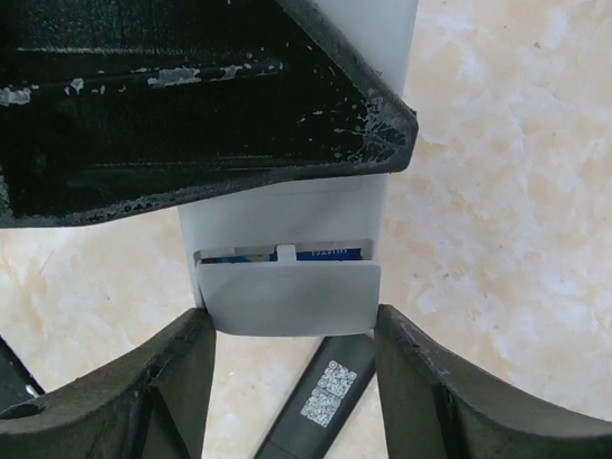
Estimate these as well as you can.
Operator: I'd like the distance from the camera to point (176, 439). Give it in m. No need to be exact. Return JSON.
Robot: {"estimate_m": 0.10}
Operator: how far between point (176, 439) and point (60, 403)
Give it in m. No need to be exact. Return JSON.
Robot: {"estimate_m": 0.04}
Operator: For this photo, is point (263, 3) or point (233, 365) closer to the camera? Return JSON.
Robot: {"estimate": "point (263, 3)"}
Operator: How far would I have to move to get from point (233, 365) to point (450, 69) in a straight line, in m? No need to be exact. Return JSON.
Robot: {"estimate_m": 0.24}
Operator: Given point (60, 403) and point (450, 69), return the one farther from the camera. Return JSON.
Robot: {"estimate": "point (450, 69)"}
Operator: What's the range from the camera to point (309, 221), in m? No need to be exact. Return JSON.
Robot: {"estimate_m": 0.12}
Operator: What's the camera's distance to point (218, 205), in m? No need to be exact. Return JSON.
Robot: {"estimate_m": 0.12}
